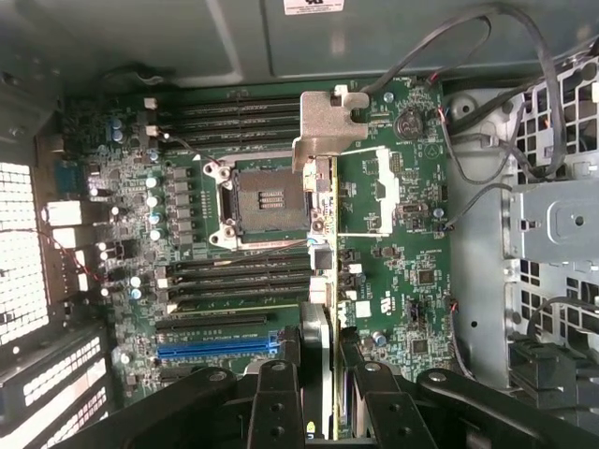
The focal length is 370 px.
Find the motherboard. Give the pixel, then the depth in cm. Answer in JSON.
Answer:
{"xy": [393, 282], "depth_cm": 30.2}

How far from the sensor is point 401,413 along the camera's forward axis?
3.16 inches

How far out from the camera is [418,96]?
0.293m

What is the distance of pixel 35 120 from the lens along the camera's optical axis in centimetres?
23.3

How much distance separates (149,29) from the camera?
0.653ft

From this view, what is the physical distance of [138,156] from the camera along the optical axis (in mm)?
291

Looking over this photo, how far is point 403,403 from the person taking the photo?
0.276 ft

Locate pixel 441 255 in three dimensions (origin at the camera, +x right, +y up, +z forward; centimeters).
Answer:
(11.7, -2.2, 30.2)

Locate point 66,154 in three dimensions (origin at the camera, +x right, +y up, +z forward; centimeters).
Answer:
(-17.8, 5.7, 28.0)

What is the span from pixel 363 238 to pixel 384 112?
0.101 metres

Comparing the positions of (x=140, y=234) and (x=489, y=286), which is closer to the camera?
(x=140, y=234)

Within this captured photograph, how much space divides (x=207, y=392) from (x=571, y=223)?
232mm

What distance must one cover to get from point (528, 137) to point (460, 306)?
15.0 centimetres

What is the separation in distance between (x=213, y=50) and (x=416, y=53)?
124 mm

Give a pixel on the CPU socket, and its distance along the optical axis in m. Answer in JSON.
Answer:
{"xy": [263, 202], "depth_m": 0.294}

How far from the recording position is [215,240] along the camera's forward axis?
29.6 cm

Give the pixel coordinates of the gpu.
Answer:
(323, 234)

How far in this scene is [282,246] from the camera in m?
0.296

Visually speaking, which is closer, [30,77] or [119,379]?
[30,77]

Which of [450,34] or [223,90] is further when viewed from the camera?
[223,90]
